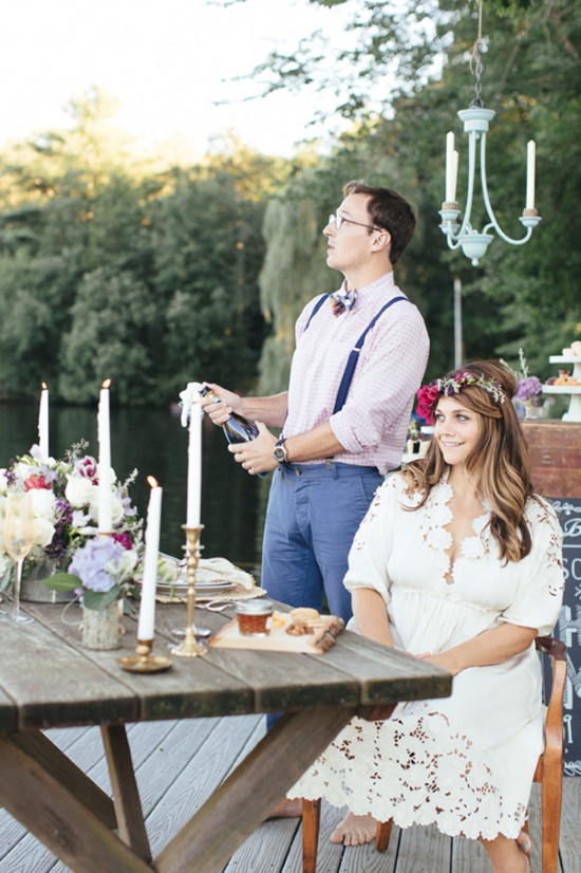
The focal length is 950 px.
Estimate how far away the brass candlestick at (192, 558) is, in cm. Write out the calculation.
Edges: (189, 525), (188, 657)
Real size ≈ 20.7 cm
Size in the image = √((189 − 188)² + (657 − 525)²) = 132 px
Depth = focal length × real size ÷ size in the image = 950 × 20.7 ÷ 132 = 149.0 cm
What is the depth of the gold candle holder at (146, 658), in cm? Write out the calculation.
Edges: (117, 662), (172, 662)
Real size ≈ 8.1 cm
Size in the image = 172 − 117 = 55 px
Depth = focal length × real size ÷ size in the image = 950 × 8.1 ÷ 55 = 139.9 cm
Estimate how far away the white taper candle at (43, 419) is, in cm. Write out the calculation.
Edges: (43, 382), (43, 457)
Real size ≈ 16.2 cm
Size in the image = 457 − 382 = 75 px
Depth = focal length × real size ÷ size in the image = 950 × 16.2 ÷ 75 = 205.2 cm
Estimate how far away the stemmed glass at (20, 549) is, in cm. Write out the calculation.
Edges: (20, 493), (18, 623)
Real size ≈ 21.9 cm
Size in the image = √((20 − 18)² + (623 − 493)²) = 130 px
Depth = focal length × real size ÷ size in the image = 950 × 21.9 ÷ 130 = 160.0 cm
